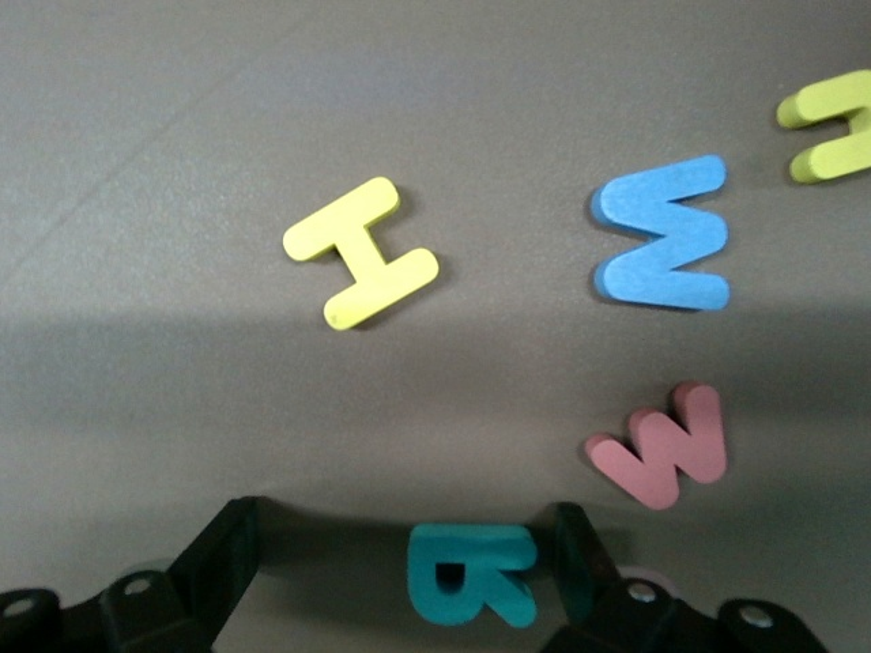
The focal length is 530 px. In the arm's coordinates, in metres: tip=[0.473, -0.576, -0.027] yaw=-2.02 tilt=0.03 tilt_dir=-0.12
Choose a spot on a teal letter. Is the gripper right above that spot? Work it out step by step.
Teal letter: at (470, 572)
Going straight down, the gripper lands at: (406, 531)
Gap right in the picture ≈ 0.018 m
Gap up in the picture ≈ 0.001 m
Picture right, in the arm's axes = (cos(yaw), sin(yaw)) = (cos(-2.02), sin(-2.02)) = (-0.434, -0.901)
Picture up, in the arm's axes = (-sin(yaw), cos(yaw)) = (0.901, -0.434)
Move = gap right × picture right + gap up × picture up = 0.018 × (-0.434, -0.901) + 0.001 × (0.901, -0.434) = (-0.007, -0.017) m
Goal = tip + move = (0.473, -0.576) + (-0.007, -0.017) = (0.466, -0.593) m
Length of the move = √((-0.007)² + (-0.017)²) = 0.018 m
Lined up (within 0.02 m)? 0.018 < 0.02, so yes
